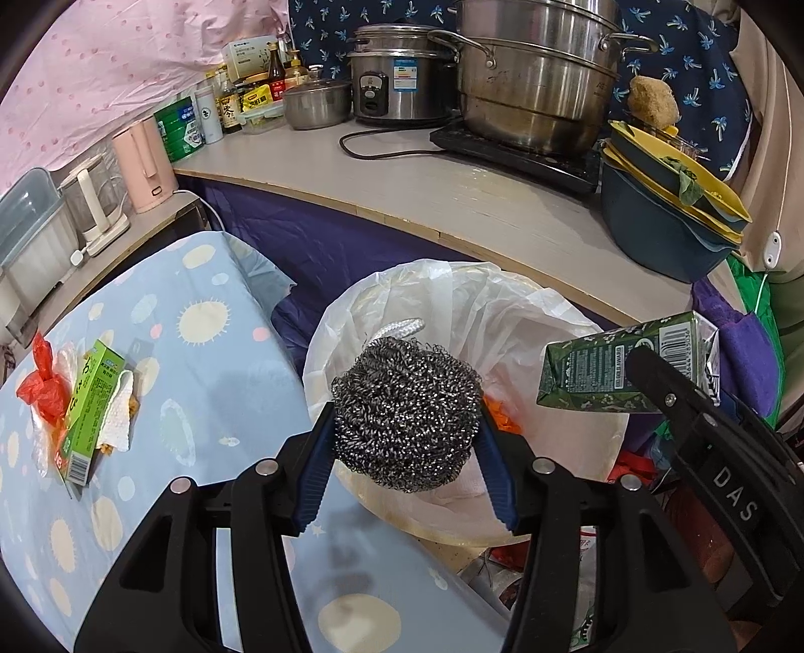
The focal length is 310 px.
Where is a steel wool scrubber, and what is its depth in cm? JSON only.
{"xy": [405, 410], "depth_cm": 9.7}
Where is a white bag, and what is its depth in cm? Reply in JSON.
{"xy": [507, 311], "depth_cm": 29.4}
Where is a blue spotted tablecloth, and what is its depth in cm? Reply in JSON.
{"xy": [200, 351], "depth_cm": 25.8}
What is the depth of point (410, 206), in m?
0.349
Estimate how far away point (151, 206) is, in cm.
54.4
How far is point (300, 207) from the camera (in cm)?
53.4
